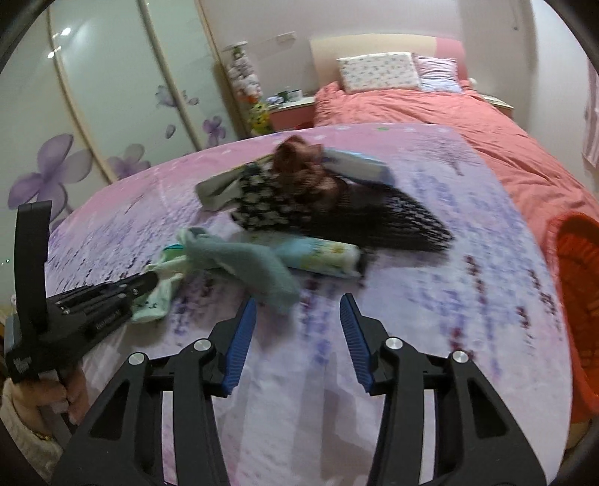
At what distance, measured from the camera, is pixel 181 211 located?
0.297 metres

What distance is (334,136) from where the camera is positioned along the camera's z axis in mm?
350

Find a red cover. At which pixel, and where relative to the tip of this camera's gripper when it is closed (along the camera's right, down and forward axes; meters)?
[448, 109], offset (0.975, -0.912, 0.956)

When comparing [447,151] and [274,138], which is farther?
[274,138]

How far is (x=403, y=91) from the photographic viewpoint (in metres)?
1.396

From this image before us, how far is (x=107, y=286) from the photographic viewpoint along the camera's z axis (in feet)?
0.503

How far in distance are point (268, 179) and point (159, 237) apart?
0.186 metres

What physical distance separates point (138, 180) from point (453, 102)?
189.2 cm

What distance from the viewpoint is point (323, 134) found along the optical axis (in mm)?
364

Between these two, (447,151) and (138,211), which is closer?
(447,151)

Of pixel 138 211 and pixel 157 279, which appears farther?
pixel 138 211

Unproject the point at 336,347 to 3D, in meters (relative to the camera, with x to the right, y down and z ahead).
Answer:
(0.023, 0.066, 0.134)

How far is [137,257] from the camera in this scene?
0.252 metres

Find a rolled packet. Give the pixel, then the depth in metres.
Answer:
(322, 254), 0.156 metres

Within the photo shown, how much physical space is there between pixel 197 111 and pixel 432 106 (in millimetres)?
1688

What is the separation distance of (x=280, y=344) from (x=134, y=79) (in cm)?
155.0

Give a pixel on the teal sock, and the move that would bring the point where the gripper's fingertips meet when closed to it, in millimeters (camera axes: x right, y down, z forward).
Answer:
[251,265], offset (-31, -23, 13)

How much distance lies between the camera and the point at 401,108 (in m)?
1.143

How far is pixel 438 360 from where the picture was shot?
7.0cm

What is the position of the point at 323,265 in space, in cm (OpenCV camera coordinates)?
(1.6, 1.5, 15.5)

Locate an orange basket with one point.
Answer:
(576,281)
